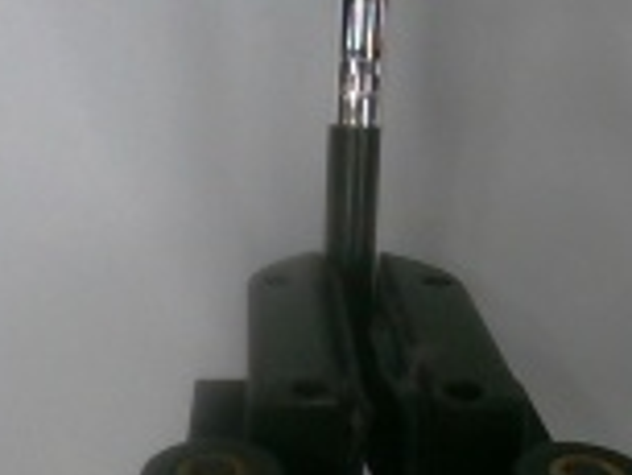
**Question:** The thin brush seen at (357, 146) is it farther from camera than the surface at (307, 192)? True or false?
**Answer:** false

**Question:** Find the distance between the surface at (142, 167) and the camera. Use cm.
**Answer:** roughly 12.9 cm

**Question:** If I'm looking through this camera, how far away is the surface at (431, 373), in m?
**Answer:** roughly 0.079 m

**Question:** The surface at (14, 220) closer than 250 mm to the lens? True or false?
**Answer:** true

